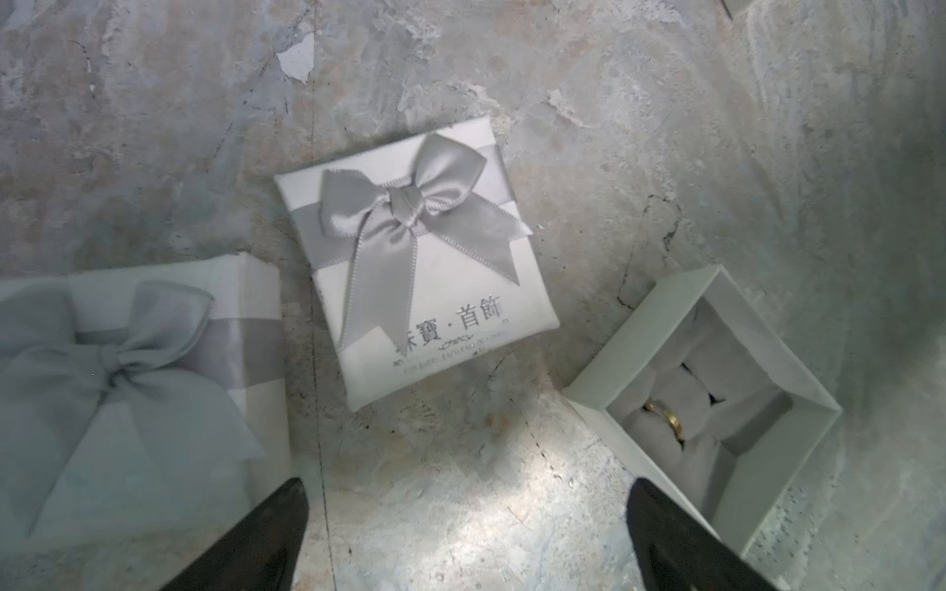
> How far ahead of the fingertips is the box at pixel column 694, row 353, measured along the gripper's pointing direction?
Approximately 2.2 in
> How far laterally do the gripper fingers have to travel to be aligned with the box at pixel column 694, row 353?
Right by 3.9 in
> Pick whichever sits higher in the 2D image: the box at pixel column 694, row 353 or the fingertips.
The box at pixel column 694, row 353
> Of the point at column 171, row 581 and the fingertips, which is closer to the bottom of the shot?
The point at column 171, row 581
